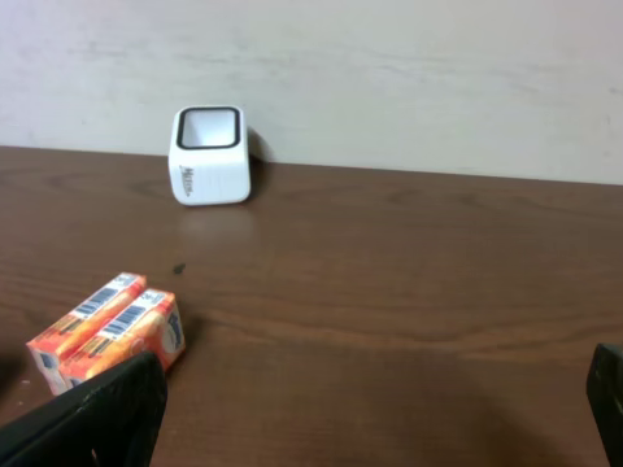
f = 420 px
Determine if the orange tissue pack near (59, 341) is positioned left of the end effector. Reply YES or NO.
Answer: YES
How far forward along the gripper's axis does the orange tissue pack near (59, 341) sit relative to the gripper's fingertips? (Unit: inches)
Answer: 4.8 inches
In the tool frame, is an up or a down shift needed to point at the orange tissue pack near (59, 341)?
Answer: down
